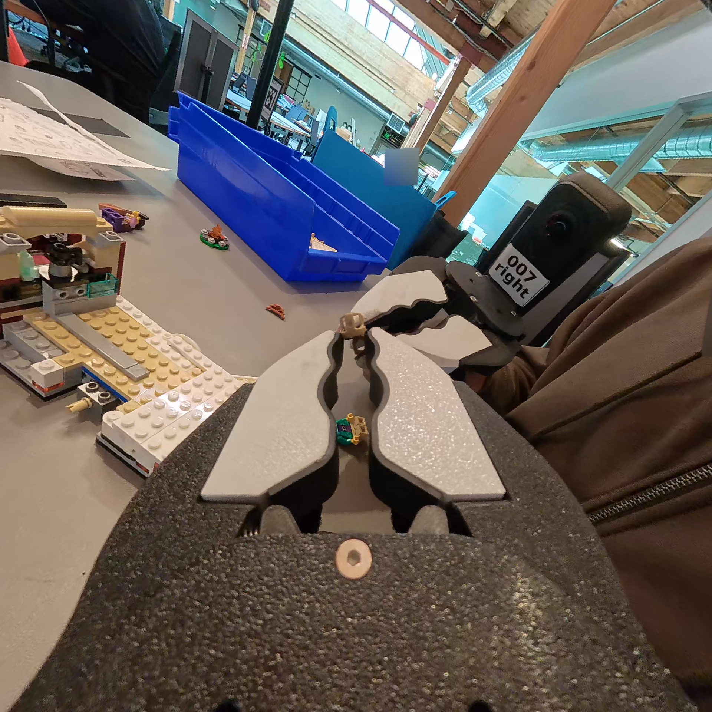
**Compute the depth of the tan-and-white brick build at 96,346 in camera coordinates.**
The camera is 15.7cm from the tan-and-white brick build at 96,346.

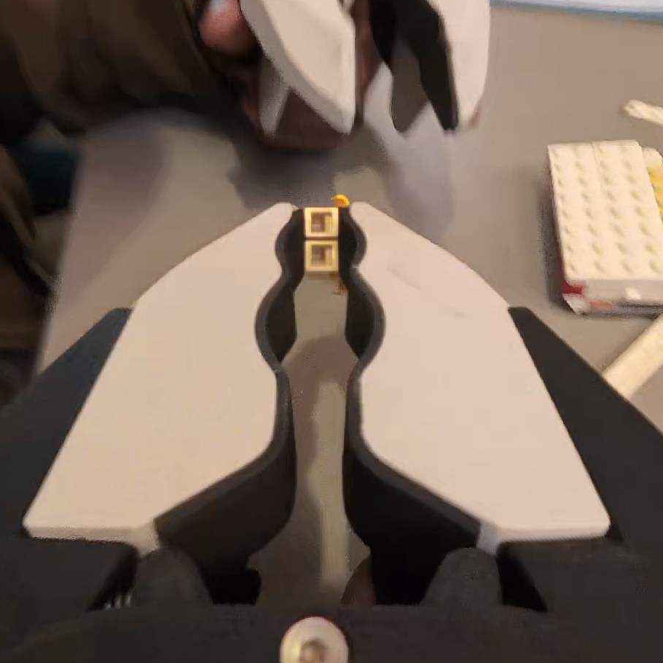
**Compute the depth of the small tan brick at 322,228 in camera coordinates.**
The camera is 13.8cm from the small tan brick at 322,228.

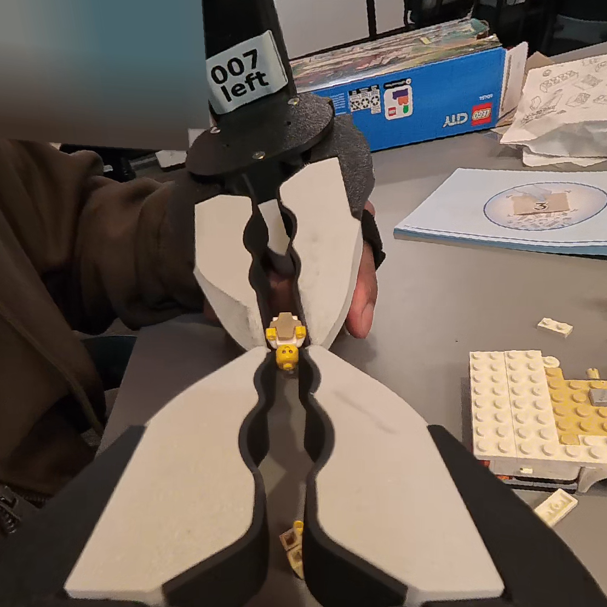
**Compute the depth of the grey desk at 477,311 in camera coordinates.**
The camera is 28.5cm from the grey desk at 477,311.

